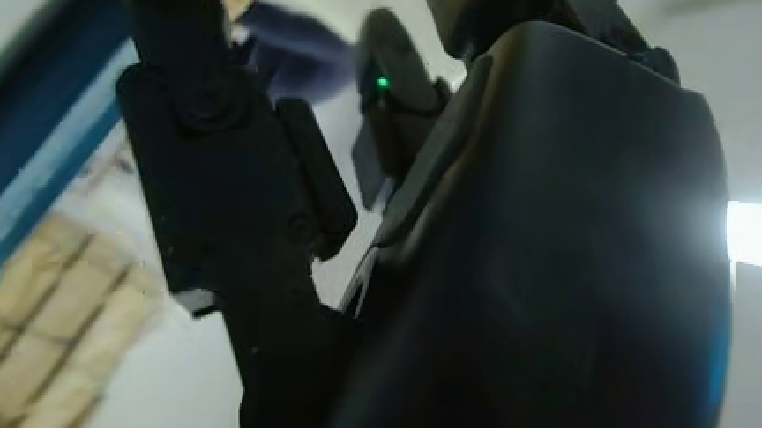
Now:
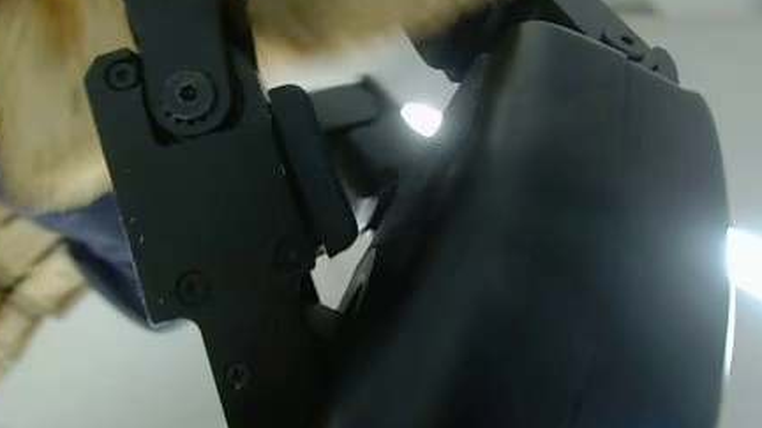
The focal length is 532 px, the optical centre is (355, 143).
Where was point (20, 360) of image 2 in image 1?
out of view
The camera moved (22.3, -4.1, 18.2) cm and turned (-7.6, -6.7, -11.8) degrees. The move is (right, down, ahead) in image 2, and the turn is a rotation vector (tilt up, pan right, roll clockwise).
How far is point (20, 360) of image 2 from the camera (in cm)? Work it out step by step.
In image 1: out of view, so can't triangulate
Estimated depth ≈ 316.6 cm
